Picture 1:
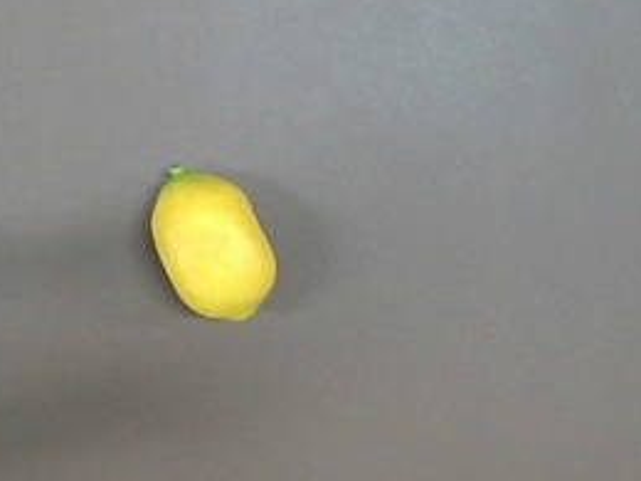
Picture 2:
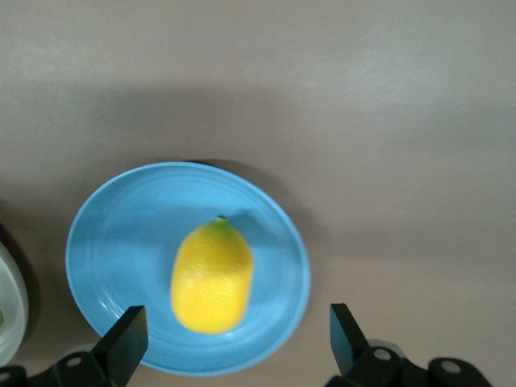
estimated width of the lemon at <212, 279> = 2.3 inches
